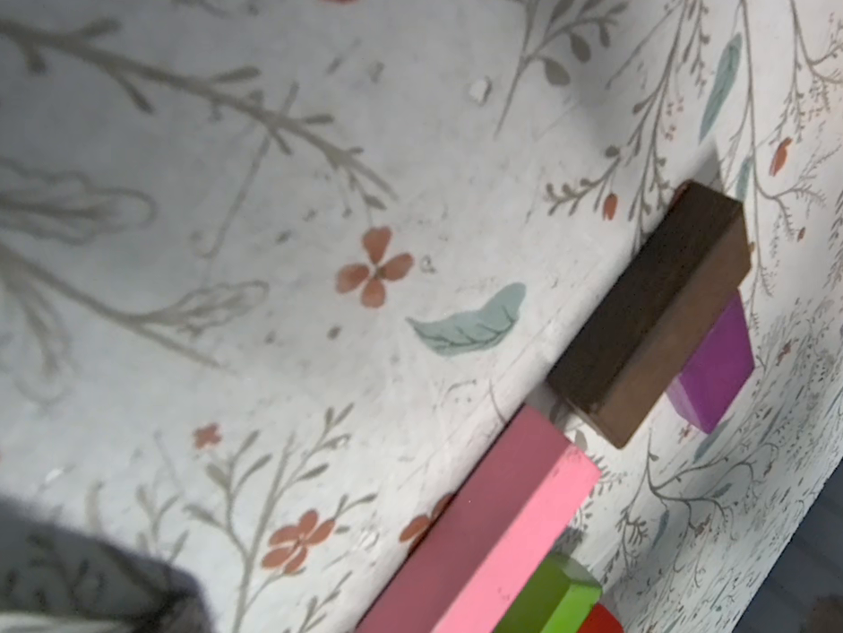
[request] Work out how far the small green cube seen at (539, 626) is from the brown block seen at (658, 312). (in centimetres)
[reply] 9.5 centimeters
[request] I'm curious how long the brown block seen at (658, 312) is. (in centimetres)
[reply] 6.0 centimeters
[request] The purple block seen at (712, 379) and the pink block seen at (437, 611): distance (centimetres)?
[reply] 10.4 centimeters
